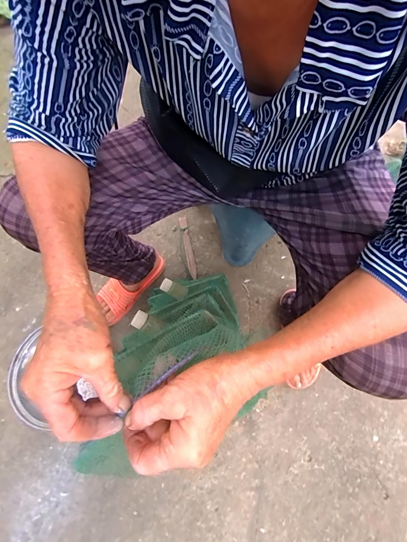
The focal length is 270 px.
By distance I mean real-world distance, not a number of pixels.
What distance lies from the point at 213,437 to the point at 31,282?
2.351 ft

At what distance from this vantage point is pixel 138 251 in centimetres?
60.0

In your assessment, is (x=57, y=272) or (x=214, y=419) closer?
(x=214, y=419)

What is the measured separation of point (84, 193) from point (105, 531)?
0.69m

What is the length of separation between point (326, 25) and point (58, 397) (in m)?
0.29

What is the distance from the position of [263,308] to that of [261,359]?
1.593 ft

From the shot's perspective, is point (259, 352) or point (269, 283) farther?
point (269, 283)

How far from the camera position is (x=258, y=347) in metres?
0.23

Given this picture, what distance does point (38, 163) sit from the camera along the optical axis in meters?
0.27

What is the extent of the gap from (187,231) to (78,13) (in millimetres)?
566

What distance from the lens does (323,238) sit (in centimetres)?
34.5

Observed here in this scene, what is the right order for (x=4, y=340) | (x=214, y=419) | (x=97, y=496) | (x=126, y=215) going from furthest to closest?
1. (x=4, y=340)
2. (x=97, y=496)
3. (x=126, y=215)
4. (x=214, y=419)

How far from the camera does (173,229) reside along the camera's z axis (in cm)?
76.4

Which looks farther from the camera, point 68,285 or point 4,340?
point 4,340

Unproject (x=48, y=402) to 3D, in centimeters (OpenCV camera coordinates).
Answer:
(-10.9, 9.3, 19.1)

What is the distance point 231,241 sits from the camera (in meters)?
0.64

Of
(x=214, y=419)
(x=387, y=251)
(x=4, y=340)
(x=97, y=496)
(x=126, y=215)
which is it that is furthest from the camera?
(x=4, y=340)

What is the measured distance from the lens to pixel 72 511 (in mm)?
582

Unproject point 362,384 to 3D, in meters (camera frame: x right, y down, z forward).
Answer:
(0.161, 0.115, 0.274)

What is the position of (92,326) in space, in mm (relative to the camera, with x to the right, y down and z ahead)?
(-88, 44, 215)

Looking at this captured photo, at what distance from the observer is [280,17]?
0.566 feet

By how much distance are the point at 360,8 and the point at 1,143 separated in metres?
1.06

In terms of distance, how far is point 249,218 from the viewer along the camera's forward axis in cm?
56.9
